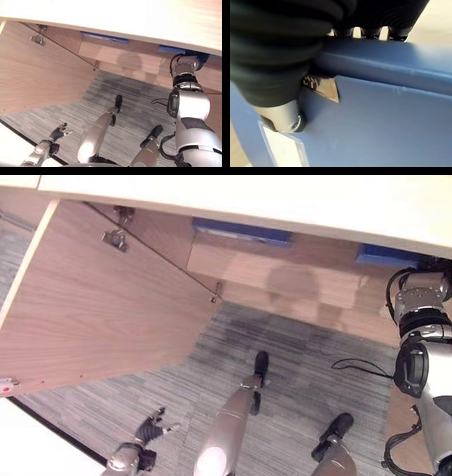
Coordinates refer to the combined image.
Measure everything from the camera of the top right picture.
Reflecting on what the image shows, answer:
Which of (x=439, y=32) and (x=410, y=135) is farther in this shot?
(x=439, y=32)

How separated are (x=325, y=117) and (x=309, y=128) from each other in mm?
21

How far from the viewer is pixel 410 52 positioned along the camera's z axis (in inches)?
2.81

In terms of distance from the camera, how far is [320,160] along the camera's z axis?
0.111m

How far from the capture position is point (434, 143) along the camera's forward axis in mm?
67

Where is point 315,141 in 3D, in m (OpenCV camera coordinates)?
(-0.021, 0.048, 0.105)

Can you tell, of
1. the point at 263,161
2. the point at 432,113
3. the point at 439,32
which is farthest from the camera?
the point at 439,32

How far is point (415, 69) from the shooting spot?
0.207 feet

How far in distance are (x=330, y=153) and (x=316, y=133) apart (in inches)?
0.83

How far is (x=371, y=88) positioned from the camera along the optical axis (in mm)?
72

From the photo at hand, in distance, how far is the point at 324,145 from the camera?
0.335 feet

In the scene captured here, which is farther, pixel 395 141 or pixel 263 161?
pixel 263 161

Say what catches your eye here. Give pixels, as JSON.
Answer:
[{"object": "blue folder", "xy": [391, 127]}]

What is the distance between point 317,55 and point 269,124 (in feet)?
0.175

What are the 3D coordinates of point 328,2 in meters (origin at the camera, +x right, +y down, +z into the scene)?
(-0.005, -0.031, 0.053)

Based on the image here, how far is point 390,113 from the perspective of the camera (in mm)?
72

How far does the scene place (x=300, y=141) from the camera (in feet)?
0.365

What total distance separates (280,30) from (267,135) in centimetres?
11.2
